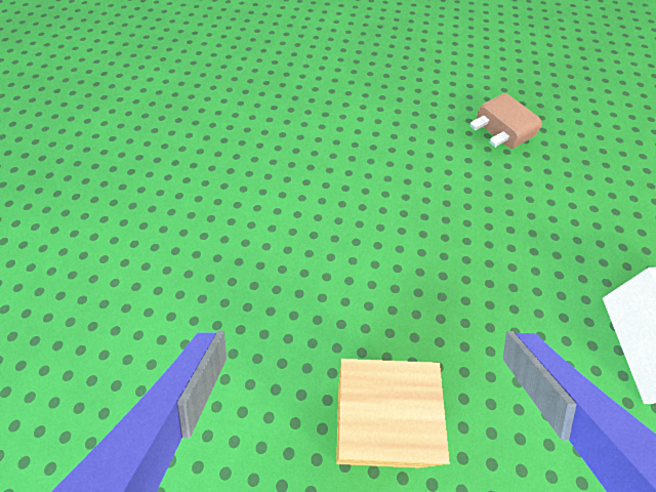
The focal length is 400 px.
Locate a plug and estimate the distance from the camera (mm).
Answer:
(506, 121), 316 mm

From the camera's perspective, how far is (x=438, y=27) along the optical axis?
41.2 centimetres

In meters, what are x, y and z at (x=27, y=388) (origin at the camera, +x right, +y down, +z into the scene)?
(-0.175, 0.083, 0.233)

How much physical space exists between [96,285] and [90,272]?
0.012 meters

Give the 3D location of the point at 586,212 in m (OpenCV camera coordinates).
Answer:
(0.191, -0.025, 0.295)

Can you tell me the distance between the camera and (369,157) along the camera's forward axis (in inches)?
12.71

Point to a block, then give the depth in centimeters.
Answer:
(391, 414), 16.7 centimeters

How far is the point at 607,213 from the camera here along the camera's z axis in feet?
0.966

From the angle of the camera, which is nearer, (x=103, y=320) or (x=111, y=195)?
(x=103, y=320)

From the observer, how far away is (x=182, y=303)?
0.259 meters

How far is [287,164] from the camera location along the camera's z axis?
319 mm

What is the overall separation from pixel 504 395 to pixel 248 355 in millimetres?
152

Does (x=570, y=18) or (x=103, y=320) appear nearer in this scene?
(x=103, y=320)

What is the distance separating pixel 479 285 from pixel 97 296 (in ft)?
0.823

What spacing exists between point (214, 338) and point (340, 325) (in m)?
0.132

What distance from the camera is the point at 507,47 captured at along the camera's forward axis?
1.296 ft

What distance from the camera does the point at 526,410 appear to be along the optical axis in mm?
227

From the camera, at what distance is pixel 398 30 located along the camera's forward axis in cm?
41.0

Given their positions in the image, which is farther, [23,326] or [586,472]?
[23,326]
